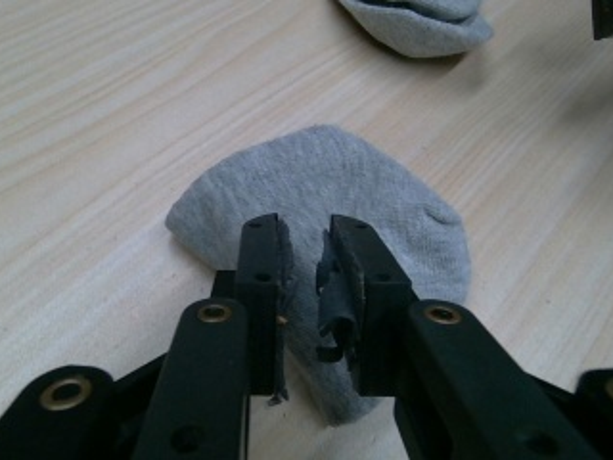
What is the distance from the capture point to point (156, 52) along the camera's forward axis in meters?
0.177

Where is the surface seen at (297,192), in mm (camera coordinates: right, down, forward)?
(-2, -10, 107)

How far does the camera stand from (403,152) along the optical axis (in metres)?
0.169

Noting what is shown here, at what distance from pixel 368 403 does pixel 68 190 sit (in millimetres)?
118

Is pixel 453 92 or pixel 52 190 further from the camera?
pixel 453 92

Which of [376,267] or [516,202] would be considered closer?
[376,267]

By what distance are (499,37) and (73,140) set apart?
0.676ft

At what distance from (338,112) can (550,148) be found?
0.296 feet

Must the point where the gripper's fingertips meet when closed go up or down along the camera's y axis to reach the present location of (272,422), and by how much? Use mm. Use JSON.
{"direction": "down", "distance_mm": 45}

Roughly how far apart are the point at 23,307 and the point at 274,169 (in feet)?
0.279

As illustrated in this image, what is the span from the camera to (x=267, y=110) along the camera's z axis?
0.170m

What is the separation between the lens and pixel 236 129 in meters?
0.162

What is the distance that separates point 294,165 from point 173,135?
0.225 feet

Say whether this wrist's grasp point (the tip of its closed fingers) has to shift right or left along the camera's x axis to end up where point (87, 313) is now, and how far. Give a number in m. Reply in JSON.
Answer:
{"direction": "left", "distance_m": 0.065}

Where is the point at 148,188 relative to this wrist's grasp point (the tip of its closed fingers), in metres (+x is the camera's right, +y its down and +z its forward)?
(-0.055, -0.022, 0.029)

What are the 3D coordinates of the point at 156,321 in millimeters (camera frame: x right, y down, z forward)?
(-45, 27, 120)

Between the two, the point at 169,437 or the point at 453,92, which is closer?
the point at 169,437

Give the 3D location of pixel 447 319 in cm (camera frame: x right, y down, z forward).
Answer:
(2.3, 1.5, 7.1)

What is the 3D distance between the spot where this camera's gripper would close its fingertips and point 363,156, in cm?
3.2

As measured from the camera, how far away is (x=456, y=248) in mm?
107

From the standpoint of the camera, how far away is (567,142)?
0.185 m

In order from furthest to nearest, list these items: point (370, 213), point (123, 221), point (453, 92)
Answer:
1. point (453, 92)
2. point (123, 221)
3. point (370, 213)

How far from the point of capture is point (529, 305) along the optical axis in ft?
0.470

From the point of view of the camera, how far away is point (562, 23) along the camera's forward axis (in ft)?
0.758

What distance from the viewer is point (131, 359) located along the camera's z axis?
0.374ft

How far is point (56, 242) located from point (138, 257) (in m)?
0.027

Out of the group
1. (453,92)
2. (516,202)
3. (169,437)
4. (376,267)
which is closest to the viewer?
(169,437)
